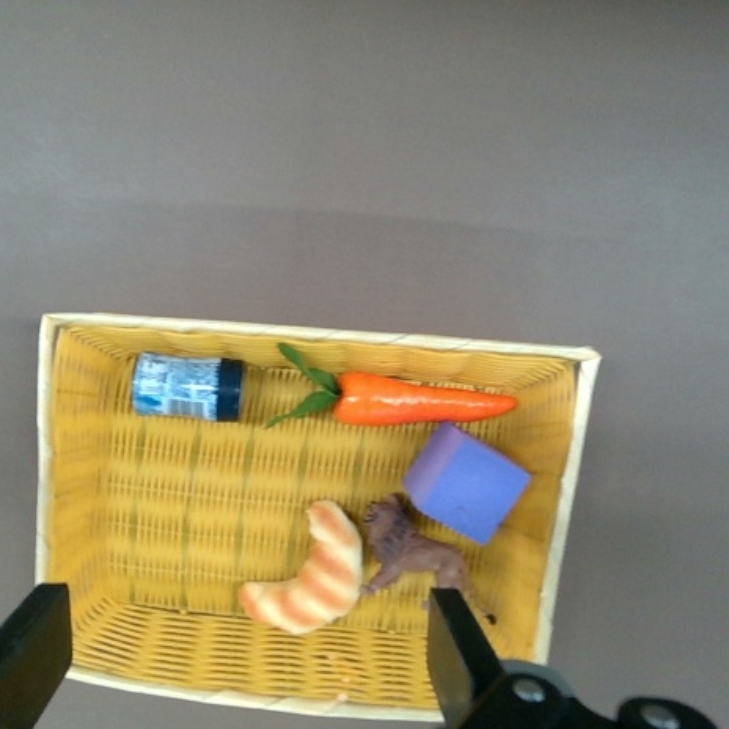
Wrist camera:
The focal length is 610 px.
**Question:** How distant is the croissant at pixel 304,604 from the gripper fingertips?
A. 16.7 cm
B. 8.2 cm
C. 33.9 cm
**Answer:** C

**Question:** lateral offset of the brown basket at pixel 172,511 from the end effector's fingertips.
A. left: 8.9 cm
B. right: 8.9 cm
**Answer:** A

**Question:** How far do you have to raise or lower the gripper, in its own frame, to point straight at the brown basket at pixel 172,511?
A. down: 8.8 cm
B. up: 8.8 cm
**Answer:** A

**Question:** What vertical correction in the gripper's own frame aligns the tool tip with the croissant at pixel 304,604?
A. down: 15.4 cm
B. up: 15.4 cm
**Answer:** A

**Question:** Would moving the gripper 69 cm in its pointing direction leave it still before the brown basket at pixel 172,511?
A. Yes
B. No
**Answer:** B

